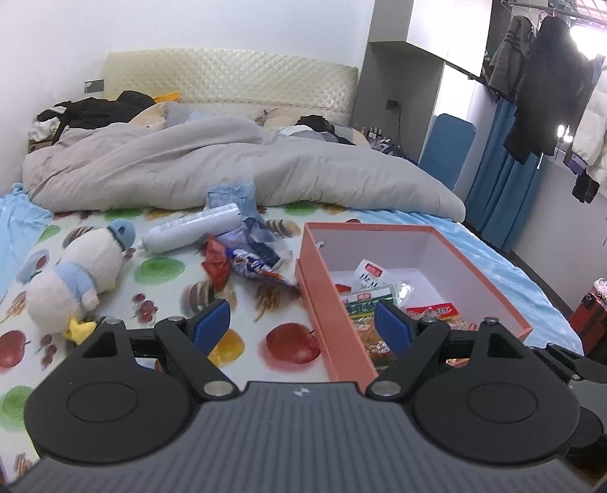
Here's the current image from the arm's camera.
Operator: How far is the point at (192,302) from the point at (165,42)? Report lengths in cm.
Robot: They're about 188.3 centimeters apart.
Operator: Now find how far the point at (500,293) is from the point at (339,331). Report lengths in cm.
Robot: Roughly 30.5 centimeters.
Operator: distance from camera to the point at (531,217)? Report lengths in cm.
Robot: Depth: 176.4 centimeters.
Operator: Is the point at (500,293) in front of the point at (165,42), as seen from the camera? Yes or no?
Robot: Yes.
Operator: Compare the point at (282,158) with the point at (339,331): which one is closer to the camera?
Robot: The point at (339,331) is the nearer one.
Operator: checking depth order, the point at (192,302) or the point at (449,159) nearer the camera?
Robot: The point at (192,302) is in front.
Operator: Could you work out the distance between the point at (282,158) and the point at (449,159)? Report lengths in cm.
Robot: 133.6 centimeters
